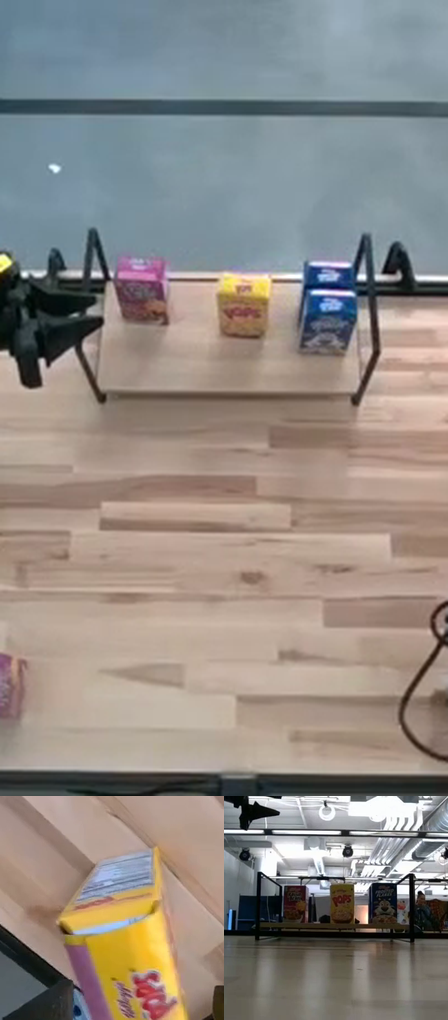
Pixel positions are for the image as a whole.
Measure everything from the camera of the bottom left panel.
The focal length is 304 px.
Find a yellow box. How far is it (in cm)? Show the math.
Location: (129, 956)
Opposite edges: (73, 966), (171, 949)
Span in the image = √((171 - 73)² + (966 - 949)²) = 99 px
True span ≈ 3.8 cm
Distance = focal length × true span / span in the image = 304 × 3.8 / 99 = 11.7 cm
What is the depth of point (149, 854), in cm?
19.4
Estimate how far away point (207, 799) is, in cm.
19.4
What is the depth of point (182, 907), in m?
0.230
